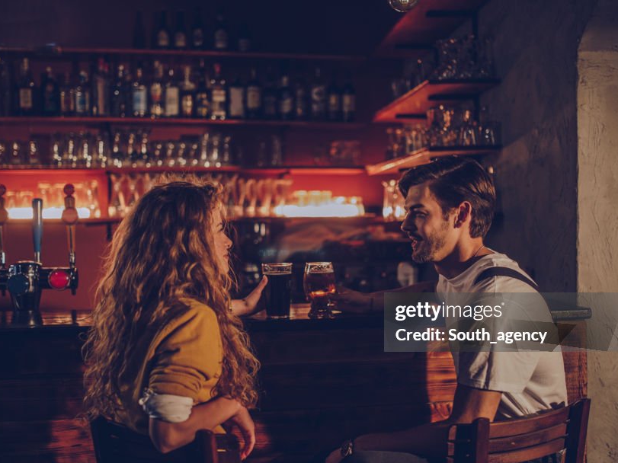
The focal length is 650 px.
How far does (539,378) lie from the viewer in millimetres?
1462

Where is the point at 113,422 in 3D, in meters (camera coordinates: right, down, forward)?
(-0.34, 0.33, 1.14)

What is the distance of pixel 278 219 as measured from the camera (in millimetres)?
4434

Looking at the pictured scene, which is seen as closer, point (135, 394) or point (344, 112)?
point (135, 394)

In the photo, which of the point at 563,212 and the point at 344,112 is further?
the point at 344,112

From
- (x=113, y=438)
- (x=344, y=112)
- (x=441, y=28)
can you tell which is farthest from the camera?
(x=344, y=112)

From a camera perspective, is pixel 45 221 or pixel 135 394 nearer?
pixel 135 394

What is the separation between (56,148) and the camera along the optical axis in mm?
4153

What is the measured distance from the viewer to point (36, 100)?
4323 millimetres

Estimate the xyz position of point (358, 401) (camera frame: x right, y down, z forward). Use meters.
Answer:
(0.15, 0.50, 1.93)

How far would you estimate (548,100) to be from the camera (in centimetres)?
272

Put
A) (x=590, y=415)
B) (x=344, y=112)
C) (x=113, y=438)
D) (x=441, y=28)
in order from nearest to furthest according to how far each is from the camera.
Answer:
(x=113, y=438) < (x=590, y=415) < (x=441, y=28) < (x=344, y=112)

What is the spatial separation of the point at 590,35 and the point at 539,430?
1753 millimetres

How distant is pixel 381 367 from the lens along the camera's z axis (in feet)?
6.38

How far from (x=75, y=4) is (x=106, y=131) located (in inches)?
38.9

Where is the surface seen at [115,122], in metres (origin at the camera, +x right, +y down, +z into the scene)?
(-1.28, -0.72, 4.31)

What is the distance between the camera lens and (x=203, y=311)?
4.06 feet

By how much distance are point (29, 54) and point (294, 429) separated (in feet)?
11.5

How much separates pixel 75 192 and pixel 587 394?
3346mm

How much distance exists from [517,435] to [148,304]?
75cm

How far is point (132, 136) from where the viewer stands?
13.8 feet

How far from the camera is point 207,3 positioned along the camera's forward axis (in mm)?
4744

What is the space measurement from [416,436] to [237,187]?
319cm
